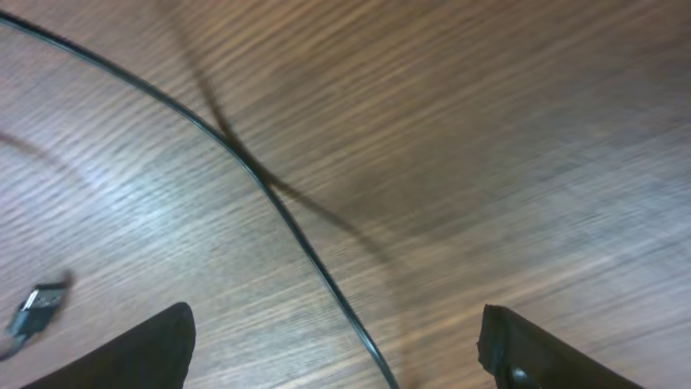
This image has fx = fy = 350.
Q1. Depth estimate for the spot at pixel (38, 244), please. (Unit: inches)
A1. 6.4 inches, roughly.

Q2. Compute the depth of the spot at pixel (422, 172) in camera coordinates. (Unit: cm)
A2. Maybe 13.8 centimeters.

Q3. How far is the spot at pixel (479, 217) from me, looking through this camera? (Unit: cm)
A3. The camera is 14.1 centimeters from the spot at pixel (479, 217).

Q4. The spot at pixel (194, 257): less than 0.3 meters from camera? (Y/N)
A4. Y.

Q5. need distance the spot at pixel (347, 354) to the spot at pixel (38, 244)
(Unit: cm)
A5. That's roughly 15.4 centimeters.

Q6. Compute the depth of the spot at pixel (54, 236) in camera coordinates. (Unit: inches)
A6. The spot at pixel (54, 236) sits about 6.3 inches away.

